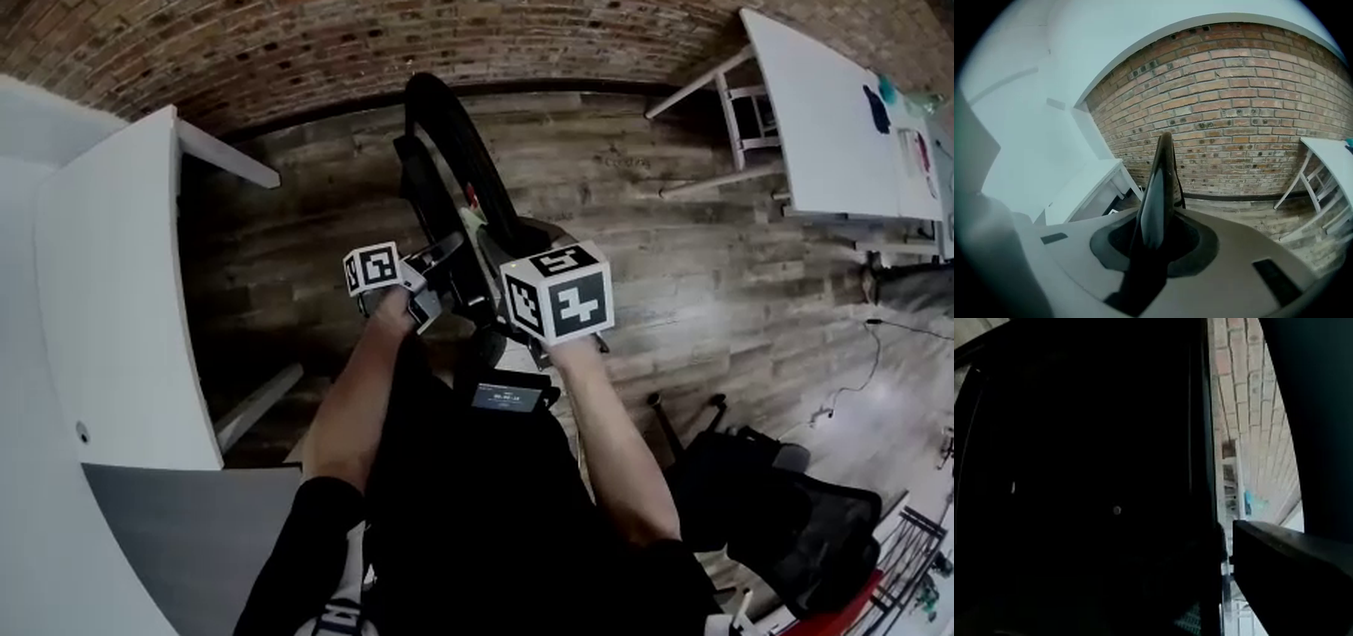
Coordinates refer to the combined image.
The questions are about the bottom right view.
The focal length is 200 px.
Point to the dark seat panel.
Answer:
(1093,486)

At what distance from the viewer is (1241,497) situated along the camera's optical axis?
3.159 feet

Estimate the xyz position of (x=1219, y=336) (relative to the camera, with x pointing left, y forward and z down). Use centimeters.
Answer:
(-18.2, 50.1, -43.6)

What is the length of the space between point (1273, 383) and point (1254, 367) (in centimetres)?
11.9

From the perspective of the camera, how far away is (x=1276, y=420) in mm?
814

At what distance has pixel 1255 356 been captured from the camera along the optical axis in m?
0.532

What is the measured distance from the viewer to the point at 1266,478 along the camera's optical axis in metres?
1.493

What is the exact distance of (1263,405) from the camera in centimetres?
74.4

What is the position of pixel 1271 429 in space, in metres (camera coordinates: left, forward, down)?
(-0.602, 0.888, -0.229)

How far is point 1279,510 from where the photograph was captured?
8.249 ft

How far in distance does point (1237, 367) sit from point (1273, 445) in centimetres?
63.5

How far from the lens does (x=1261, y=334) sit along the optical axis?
1.479 ft

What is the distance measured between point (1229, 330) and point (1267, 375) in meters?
0.248

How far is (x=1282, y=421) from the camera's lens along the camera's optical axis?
81.7 cm
